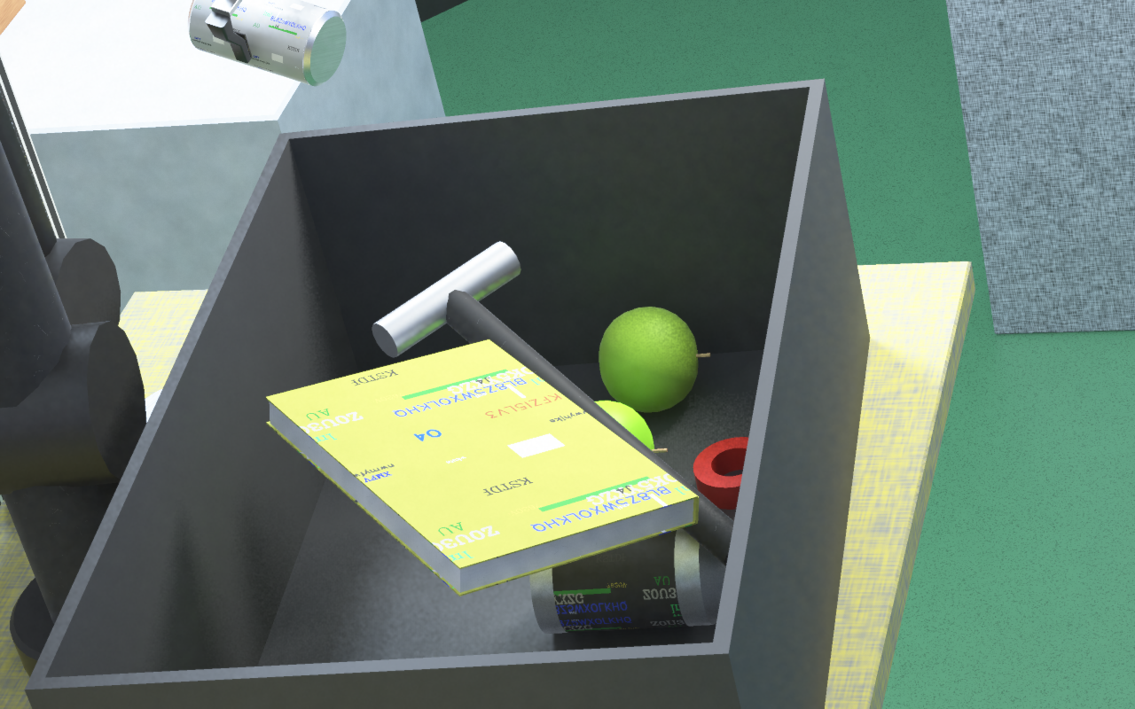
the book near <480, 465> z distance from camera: 5.7 feet
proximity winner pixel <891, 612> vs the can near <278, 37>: pixel <891, 612>
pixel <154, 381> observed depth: 7.3 feet
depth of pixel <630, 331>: 6.6 feet
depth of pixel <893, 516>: 6.3 feet
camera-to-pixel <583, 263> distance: 6.8 feet
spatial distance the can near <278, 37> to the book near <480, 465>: 2.4 feet
